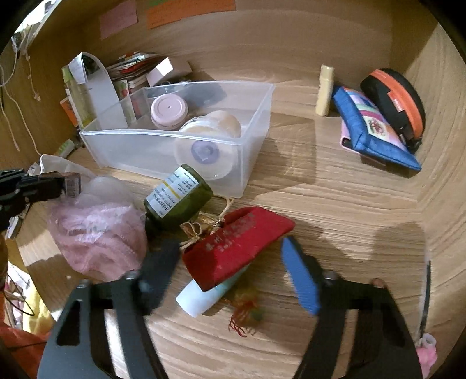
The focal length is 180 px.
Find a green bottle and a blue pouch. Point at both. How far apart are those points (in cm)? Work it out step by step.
Green bottle: pixel (178, 198), depth: about 13.9 cm
Blue pouch: pixel (372, 136), depth: about 15.7 cm
Offset across the image: about 22.4 cm
Depth offset = 15.7 - 13.9 = 1.8 cm
Straight-line distance = sqrt(offset across the image^2 + depth offset^2) = sqrt(22.4^2 + 1.8^2) = 22.5 cm
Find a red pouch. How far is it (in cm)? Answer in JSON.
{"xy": [250, 229], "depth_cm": 12.3}
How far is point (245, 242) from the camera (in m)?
0.114
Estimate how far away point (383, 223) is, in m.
0.142
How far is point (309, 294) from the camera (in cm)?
6.7
